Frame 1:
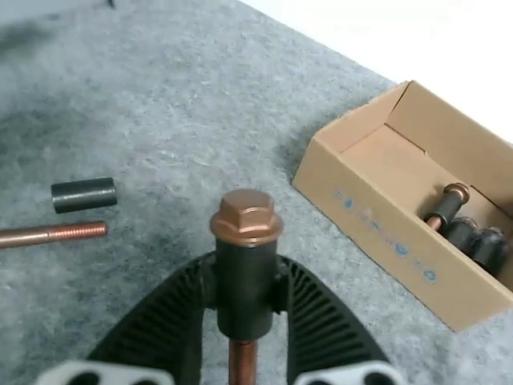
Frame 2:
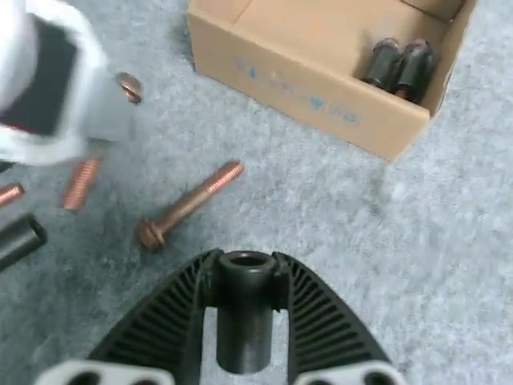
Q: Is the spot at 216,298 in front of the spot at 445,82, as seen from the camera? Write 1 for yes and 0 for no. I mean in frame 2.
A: 1
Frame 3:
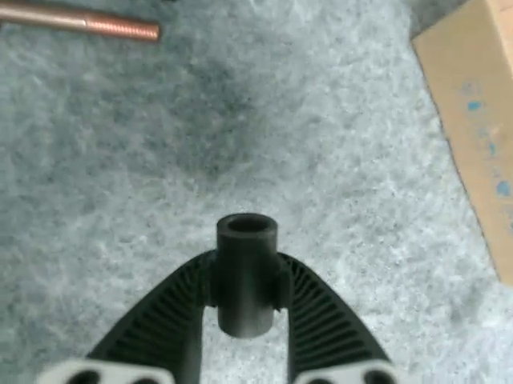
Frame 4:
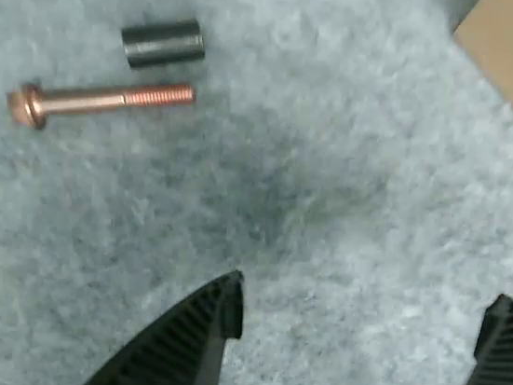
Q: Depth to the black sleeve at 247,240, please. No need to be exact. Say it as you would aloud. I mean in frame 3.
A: Ten centimetres.
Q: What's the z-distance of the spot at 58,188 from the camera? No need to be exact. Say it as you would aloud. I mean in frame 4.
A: Eighteen centimetres.
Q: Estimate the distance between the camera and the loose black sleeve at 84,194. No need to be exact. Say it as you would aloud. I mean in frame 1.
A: Twenty-two centimetres.
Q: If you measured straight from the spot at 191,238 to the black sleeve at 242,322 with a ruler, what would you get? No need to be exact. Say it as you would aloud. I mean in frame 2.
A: Ten centimetres.
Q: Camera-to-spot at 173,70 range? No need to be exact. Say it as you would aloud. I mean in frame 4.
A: Twenty centimetres.
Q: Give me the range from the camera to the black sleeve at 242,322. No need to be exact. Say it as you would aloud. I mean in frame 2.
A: Twelve centimetres.
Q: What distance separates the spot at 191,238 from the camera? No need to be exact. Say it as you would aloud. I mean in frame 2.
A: Twenty-one centimetres.
